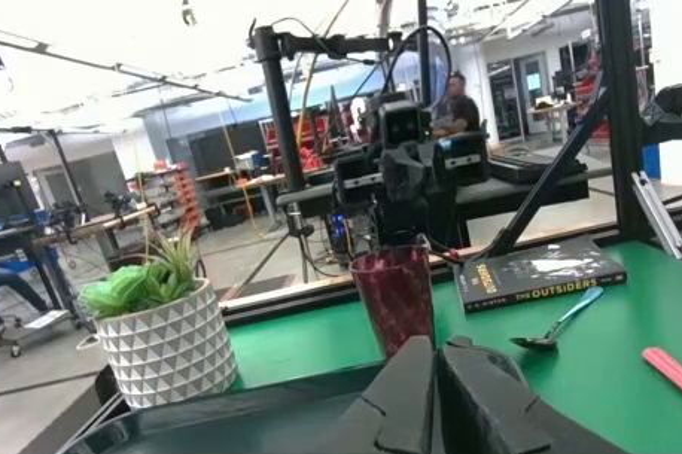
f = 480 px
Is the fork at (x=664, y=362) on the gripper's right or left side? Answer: Right
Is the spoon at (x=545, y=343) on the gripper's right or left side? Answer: Right
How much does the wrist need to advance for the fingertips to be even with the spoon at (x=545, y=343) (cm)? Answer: About 36.3 cm
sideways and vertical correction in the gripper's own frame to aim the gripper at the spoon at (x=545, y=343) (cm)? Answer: Right 15.5 cm, down 19.0 cm
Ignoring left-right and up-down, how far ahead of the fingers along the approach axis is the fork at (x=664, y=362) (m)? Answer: About 0.291 m
